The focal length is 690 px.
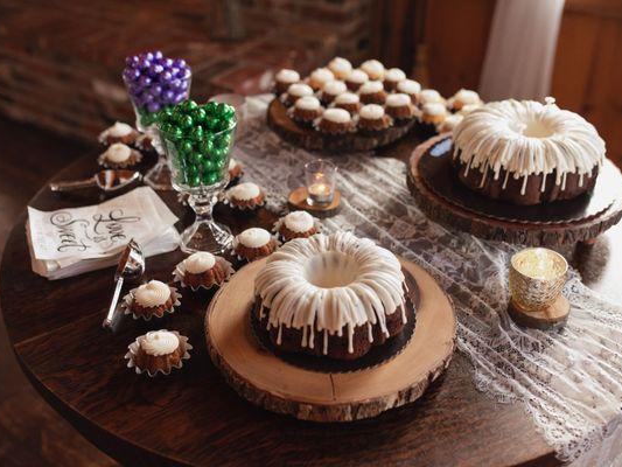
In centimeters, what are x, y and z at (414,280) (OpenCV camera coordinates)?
(18, 8, 120)

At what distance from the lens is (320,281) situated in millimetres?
1126

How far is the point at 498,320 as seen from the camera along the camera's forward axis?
1.21 m

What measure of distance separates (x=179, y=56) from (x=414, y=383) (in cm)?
212

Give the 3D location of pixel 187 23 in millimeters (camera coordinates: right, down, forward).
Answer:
(-559, -946, 3092)

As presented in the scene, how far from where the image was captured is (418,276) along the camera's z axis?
1210 millimetres

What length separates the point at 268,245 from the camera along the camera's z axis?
1350 mm

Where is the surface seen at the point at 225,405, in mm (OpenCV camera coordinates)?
(-130, 262, 1044)

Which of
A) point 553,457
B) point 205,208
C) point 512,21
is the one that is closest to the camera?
point 553,457

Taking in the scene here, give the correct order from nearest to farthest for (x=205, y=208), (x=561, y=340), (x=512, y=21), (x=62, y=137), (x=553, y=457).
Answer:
(x=553, y=457), (x=561, y=340), (x=205, y=208), (x=512, y=21), (x=62, y=137)

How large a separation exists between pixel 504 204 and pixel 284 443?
65cm

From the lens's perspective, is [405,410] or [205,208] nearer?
[405,410]

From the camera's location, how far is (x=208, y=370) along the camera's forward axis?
111 centimetres

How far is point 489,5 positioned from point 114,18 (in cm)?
169

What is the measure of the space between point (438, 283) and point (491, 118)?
397 mm

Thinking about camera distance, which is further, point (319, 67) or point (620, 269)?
point (319, 67)

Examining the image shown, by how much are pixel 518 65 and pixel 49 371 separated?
6.96 ft

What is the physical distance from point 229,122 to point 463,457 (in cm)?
73

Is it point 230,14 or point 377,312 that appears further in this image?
point 230,14

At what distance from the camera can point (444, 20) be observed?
2.94 m

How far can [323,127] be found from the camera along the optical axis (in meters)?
1.69

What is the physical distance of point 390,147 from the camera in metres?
1.74

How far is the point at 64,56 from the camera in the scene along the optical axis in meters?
2.99
